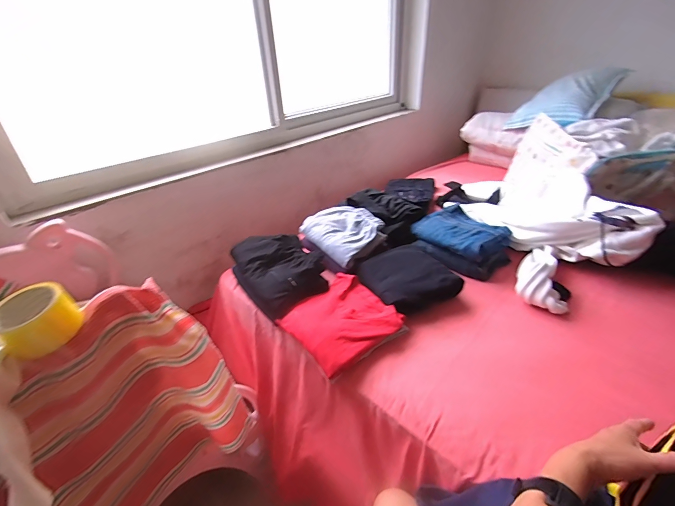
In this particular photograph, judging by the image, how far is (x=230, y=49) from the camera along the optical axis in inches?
45.50

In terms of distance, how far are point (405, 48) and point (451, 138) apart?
53.4 cm

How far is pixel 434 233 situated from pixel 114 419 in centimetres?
97.1

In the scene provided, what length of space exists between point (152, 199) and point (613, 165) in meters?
1.492

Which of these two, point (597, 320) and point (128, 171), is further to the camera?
point (128, 171)

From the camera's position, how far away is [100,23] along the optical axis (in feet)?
3.414

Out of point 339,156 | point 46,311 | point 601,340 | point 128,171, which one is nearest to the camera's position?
point 46,311

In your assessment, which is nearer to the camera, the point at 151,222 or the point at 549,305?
the point at 549,305

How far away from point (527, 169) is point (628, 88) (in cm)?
96.7

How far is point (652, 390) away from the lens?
0.635m

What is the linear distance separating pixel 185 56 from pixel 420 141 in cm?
117.6

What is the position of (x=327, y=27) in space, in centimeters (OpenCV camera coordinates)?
(-5.2, -117.7, 178.9)

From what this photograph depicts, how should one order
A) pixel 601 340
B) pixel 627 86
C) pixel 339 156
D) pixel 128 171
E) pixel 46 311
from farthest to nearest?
pixel 627 86 > pixel 339 156 > pixel 128 171 > pixel 601 340 > pixel 46 311

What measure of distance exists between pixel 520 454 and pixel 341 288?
480mm

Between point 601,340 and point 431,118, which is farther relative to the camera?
point 431,118

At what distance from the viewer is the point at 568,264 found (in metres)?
0.944

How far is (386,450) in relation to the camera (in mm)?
656

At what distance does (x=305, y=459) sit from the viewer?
2.638ft

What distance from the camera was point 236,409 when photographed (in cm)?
74.5

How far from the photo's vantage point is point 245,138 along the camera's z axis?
1.273m

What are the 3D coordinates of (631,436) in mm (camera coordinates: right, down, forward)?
(364, 227, 423)

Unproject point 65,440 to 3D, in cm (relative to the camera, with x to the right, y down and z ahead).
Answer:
(-40.7, 28.1, 51.2)

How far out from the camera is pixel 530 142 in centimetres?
130.6
